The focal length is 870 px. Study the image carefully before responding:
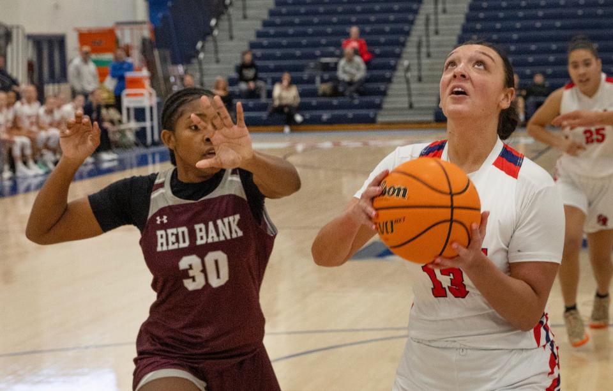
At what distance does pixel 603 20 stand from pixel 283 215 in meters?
15.8

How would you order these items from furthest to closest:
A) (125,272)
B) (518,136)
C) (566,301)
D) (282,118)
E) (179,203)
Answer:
1. (282,118)
2. (518,136)
3. (125,272)
4. (566,301)
5. (179,203)

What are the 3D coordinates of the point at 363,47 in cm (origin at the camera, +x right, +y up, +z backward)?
(147, 380, -2227)

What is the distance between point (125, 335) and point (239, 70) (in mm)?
16949

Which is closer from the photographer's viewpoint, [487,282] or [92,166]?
[487,282]

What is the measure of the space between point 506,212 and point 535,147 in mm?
13769

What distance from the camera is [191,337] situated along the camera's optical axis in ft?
9.60

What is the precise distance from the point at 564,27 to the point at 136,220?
21423mm

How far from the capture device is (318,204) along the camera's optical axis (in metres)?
10.1

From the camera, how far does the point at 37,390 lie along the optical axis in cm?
453

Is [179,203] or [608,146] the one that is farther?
[608,146]

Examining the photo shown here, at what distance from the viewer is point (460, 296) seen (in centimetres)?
239

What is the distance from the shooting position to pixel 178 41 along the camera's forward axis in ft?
79.3

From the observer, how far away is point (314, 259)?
258 cm

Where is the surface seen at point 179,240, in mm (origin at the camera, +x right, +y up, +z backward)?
(-432, -154, -2955)

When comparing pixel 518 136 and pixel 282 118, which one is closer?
pixel 518 136

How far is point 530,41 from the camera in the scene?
22703mm

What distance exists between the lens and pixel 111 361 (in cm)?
498

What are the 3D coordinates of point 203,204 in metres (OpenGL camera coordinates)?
(-0.36, -0.03, -3.03)

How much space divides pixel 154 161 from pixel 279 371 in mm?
11284

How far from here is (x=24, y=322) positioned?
5.80m

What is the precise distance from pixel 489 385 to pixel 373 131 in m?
18.7

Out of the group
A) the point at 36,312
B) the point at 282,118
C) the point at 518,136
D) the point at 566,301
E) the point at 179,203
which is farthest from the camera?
the point at 282,118
